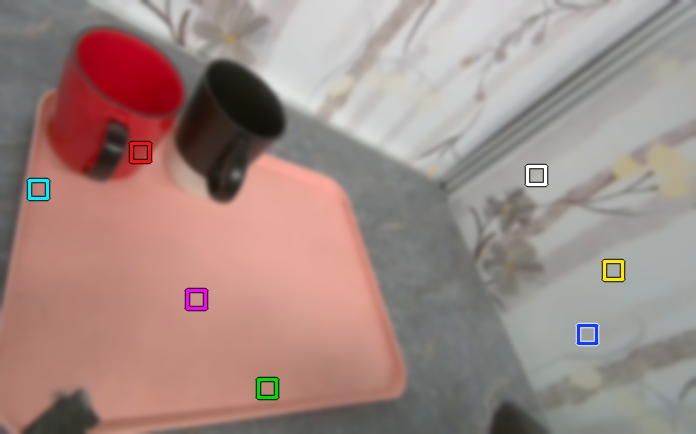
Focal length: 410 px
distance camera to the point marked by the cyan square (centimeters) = 27.1
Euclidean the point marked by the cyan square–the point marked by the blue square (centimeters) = 81.6
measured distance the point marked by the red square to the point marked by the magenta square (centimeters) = 12.3
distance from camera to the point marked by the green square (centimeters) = 34.1
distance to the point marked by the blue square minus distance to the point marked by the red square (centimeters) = 45.6
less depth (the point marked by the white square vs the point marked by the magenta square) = point marked by the magenta square
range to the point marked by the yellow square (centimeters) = 75.0
